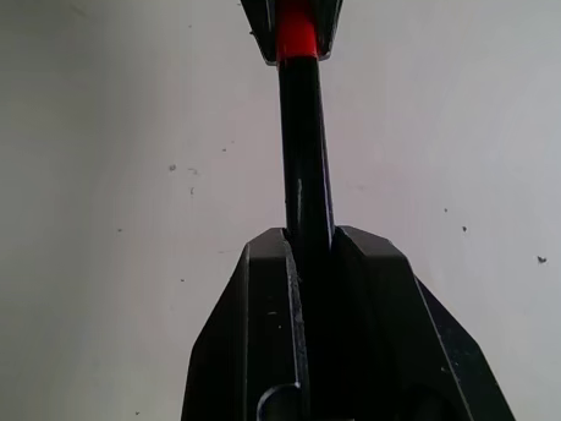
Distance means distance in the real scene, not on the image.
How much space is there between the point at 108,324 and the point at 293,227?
0.225 ft

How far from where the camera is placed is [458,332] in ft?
0.221

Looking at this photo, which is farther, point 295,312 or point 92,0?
point 92,0

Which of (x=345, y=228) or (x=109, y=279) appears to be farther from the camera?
(x=109, y=279)

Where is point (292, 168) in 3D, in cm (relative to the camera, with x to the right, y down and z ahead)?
(0.2, -0.8, 9.8)

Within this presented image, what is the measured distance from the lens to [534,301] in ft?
0.558

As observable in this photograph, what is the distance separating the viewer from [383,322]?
0.066 metres

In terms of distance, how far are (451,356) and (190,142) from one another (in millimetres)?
121

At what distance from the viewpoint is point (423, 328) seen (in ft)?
0.217

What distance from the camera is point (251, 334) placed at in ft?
0.206

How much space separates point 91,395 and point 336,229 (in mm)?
78

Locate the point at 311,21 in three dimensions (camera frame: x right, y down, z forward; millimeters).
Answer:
(7, -42, 109)

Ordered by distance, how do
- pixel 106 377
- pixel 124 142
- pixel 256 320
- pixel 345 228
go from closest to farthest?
pixel 256 320 → pixel 345 228 → pixel 106 377 → pixel 124 142

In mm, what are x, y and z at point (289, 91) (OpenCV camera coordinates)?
(2, -25, 103)

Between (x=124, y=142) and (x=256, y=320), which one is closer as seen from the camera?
(x=256, y=320)

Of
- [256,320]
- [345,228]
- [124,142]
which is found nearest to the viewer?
[256,320]

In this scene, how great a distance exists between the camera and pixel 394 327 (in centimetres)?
6.5

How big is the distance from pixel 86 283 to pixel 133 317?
1.7cm

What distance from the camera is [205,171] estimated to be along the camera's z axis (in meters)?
0.161

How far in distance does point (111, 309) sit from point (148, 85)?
82 mm

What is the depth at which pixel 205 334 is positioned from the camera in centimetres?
6.7

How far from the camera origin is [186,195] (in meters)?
0.155

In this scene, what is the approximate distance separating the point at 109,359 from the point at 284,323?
0.081 m
